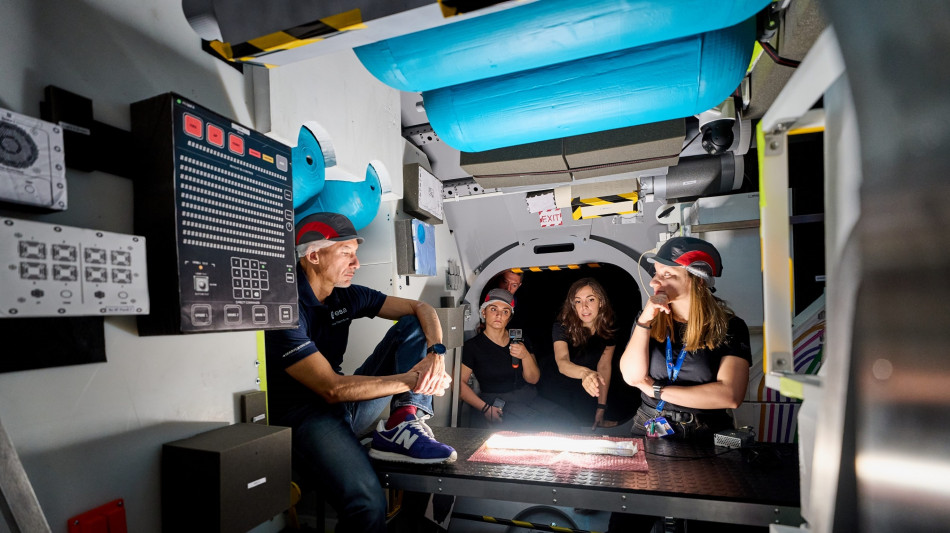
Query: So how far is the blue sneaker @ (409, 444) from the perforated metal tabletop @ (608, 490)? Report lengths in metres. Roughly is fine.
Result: That's roughly 0.6 metres.
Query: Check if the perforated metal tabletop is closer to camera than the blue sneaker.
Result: Yep
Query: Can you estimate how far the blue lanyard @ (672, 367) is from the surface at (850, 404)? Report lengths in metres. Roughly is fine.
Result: The distance is about 1.4 metres.
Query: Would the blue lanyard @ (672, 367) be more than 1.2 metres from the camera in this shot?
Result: Yep
